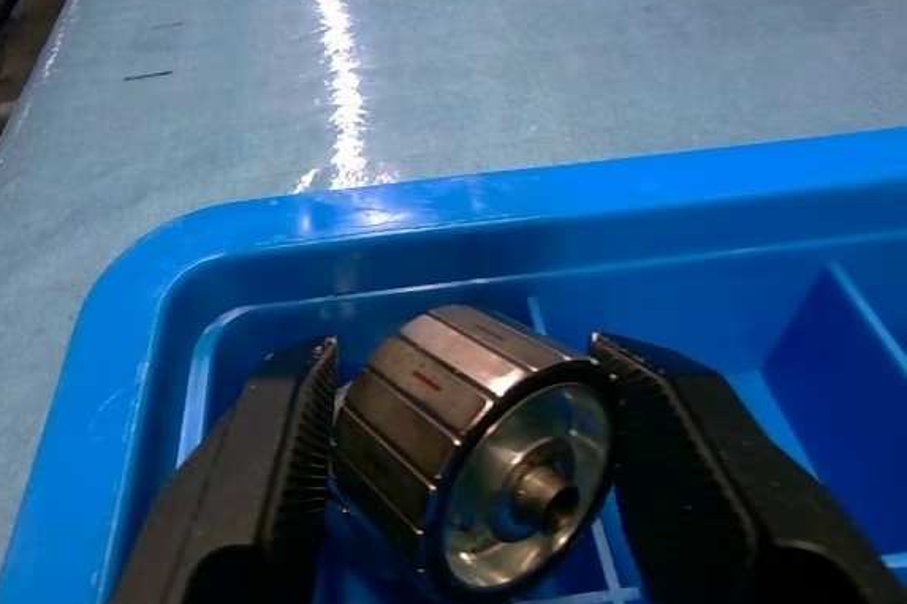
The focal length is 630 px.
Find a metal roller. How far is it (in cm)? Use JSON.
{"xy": [475, 426], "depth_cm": 8.0}
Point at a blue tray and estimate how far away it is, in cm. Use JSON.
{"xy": [751, 260], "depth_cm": 10.2}
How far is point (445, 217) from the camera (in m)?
0.097
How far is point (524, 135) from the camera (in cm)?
19.9
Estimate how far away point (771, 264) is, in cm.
10.4
